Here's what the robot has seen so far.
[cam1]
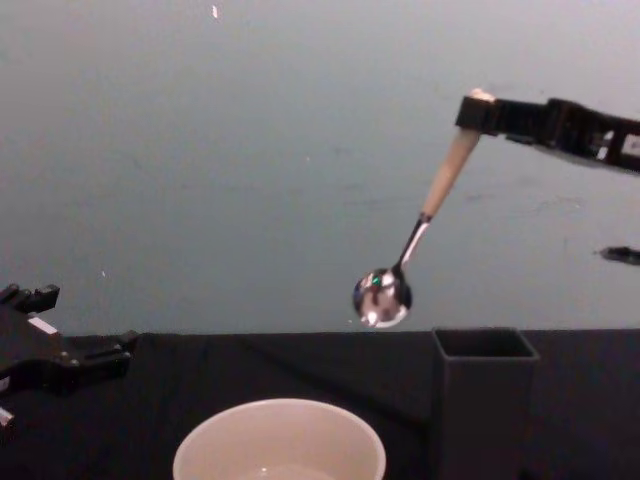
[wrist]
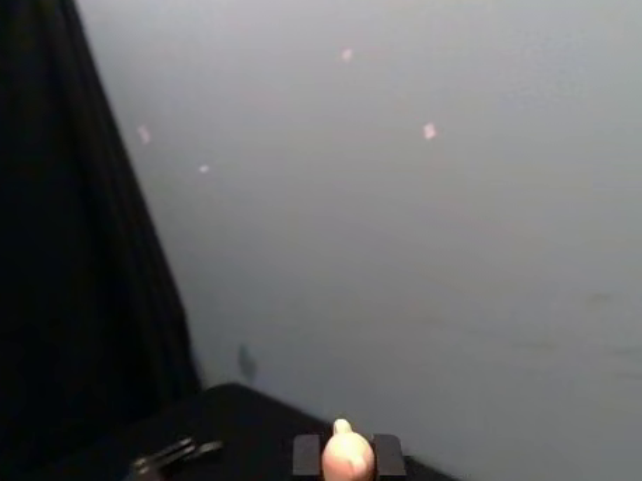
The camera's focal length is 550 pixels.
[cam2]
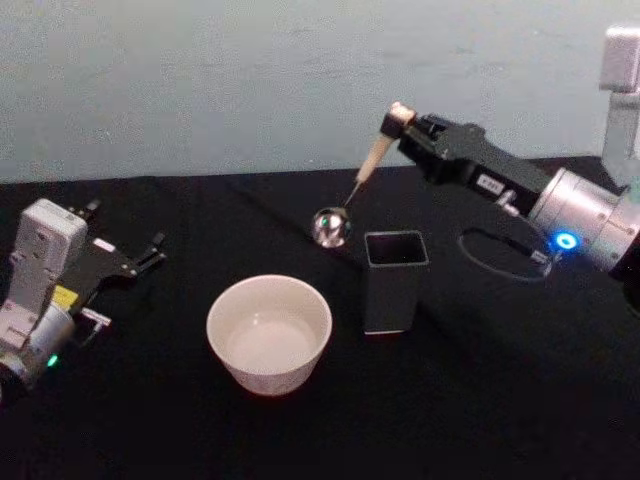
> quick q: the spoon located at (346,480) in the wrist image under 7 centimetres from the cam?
no
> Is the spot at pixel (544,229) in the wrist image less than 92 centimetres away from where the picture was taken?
yes
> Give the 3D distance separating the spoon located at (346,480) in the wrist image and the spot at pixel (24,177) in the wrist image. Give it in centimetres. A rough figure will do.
98
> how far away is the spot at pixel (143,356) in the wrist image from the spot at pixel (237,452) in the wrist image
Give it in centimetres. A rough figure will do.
41
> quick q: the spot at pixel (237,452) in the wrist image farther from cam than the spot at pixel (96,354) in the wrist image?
no
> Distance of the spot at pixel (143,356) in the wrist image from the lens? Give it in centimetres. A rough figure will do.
106
